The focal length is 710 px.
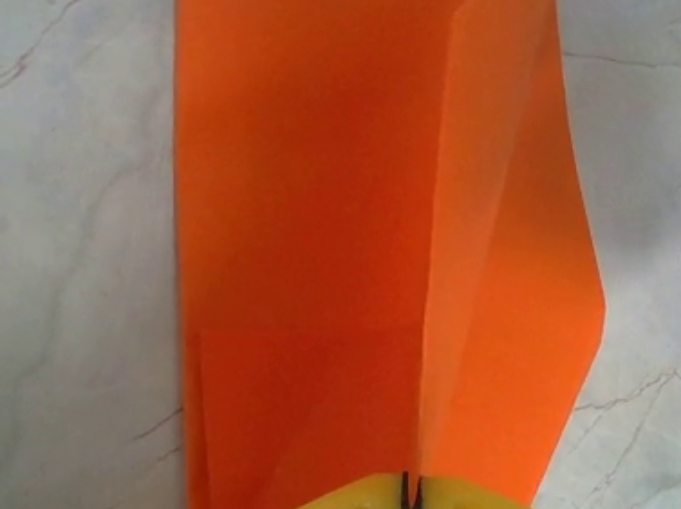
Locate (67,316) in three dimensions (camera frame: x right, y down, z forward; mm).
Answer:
(-35, 8, 95)

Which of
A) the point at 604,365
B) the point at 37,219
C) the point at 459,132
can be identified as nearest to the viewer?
the point at 37,219

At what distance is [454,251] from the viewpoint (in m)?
0.133

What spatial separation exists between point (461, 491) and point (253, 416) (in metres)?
0.036

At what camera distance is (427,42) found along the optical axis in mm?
133

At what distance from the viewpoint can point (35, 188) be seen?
0.095 meters

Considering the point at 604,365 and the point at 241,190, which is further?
the point at 604,365

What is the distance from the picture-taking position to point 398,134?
12.7cm

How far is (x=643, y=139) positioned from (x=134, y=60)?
0.130 metres

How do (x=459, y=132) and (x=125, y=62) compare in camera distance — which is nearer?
(x=125, y=62)

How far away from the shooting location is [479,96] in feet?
0.463

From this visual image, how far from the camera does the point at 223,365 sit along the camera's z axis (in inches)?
4.17

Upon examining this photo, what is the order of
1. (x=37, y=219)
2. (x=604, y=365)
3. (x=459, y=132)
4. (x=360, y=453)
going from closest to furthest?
(x=37, y=219), (x=360, y=453), (x=459, y=132), (x=604, y=365)

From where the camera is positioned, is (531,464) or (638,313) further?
(638,313)

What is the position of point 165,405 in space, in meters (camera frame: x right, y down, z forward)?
(-0.024, 0.021, 0.101)

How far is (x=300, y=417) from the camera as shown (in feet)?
0.364

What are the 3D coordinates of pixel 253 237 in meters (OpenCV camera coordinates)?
(-0.013, -0.003, 0.111)

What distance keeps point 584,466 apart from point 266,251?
0.283 feet

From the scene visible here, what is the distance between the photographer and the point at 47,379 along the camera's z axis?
0.093 metres

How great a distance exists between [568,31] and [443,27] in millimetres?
47

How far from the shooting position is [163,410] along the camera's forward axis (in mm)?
100

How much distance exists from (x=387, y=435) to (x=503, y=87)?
0.249ft

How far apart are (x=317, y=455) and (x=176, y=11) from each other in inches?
2.81
